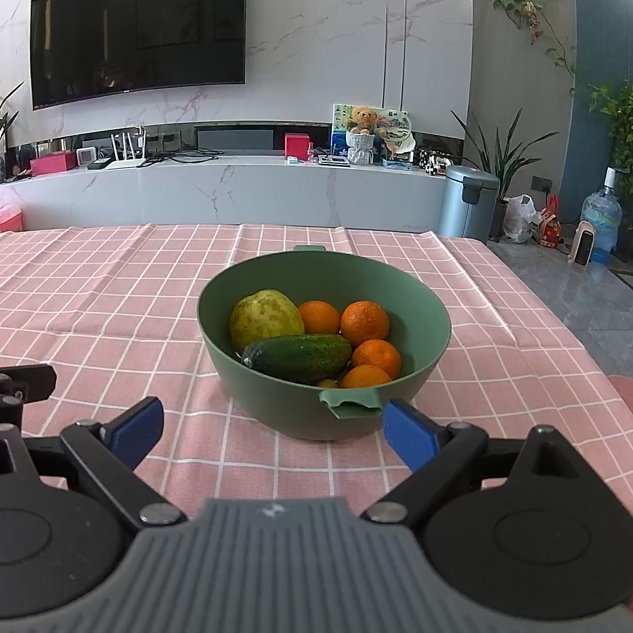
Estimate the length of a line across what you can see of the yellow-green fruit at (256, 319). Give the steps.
True size ≈ 5.9 cm
Opposite edges: (229, 327), (297, 308)
Size in the image = √((297 − 229)² + (327 − 308)²) = 71 px
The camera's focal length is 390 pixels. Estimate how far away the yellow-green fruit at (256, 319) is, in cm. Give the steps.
Depth = focal length × true size / size in the image = 390 × 5.9 / 71 = 32.4 cm
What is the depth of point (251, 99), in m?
1.750
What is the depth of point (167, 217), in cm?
182.9
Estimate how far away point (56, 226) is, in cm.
184.2
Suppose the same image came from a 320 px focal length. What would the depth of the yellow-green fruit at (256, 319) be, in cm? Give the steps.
Depth = focal length × true size / size in the image = 320 × 5.9 / 71 = 26.6 cm
